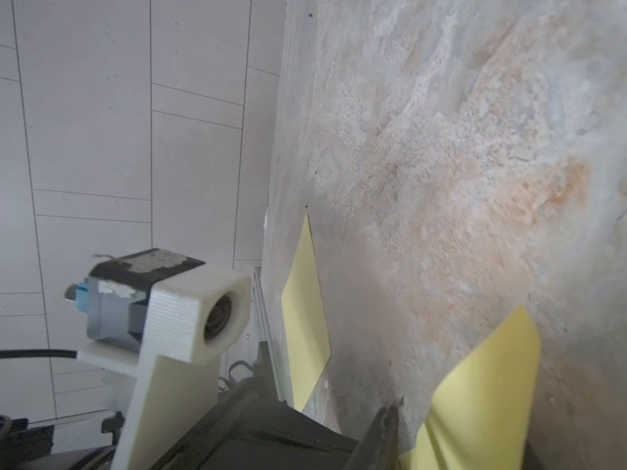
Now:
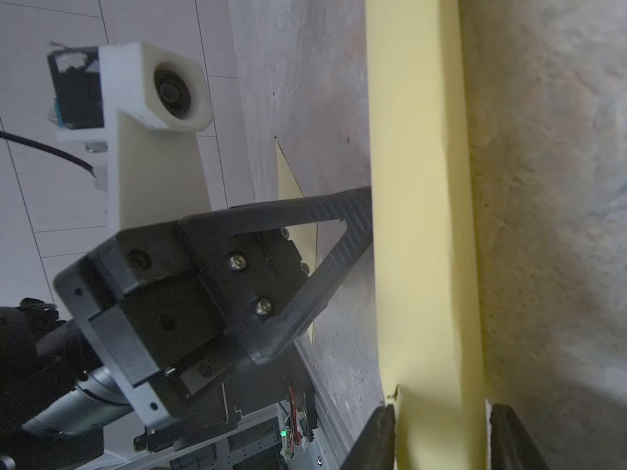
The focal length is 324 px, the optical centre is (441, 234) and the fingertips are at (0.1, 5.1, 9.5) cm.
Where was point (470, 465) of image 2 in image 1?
out of view
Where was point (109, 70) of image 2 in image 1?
[158, 315]
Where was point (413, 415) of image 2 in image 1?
out of view
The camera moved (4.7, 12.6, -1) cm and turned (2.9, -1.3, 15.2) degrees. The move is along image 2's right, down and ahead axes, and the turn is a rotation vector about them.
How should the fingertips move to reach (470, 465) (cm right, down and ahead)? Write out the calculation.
Match in image 1: out of view, so can't triangulate
Estimated depth ≈ 7.6 cm
Right of the camera ≈ 0.7 cm
Down from the camera ≈ 5.0 cm
From the fingertips = (right, down, depth) − fingertips = (0.7, 5.0, 7.6) − (0.1, 5.1, 9.5) = (0.6, -0.1, -1.9) cm
If I closed now, would that point be between the fingertips? yes
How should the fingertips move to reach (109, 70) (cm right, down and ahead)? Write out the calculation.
Match in image 1: (158, 315)
Lens distortion: small
With the camera's turn undone = (158, 315) rotated by (-2.9, 1.3, -15.2) degrees = (198, 402)
Shift in y = 402 − 70 = 332 px
Pixels from centre = 402 − 234 = 168 px
Depth = (focal length × move down − pixels from centre × move ahead) / shift = (324 × 12.6 − 168 × (-1)) / 332 = (4082.4 − (-168)) / 332 = 4250.4 / 332 = 12.8 cm
Right of the camera ≈ -13.1 cm
Down from the camera ≈ -6.1 cm
From the fingertips = (right, down, depth) − fingertips = (-13.1, -6.1, 12.8) − (0.1, 5.1, 9.5) = (-13.2, -11.2, 3.3) cm
If I closed now, would that point be between the fingertips? no
